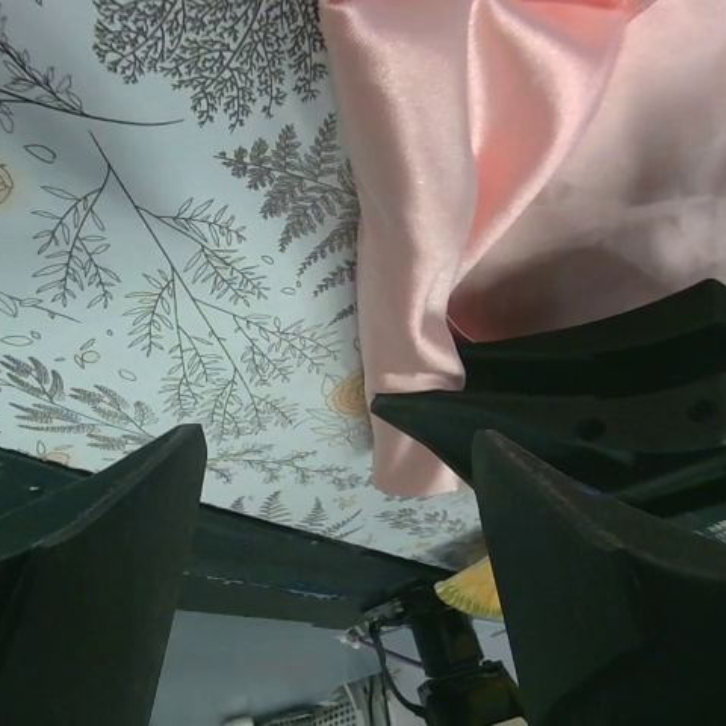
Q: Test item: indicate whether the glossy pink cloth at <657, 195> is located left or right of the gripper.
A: For the glossy pink cloth at <657, 195>, it's right.
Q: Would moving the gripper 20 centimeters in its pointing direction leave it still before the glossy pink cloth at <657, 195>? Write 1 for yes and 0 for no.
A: 0
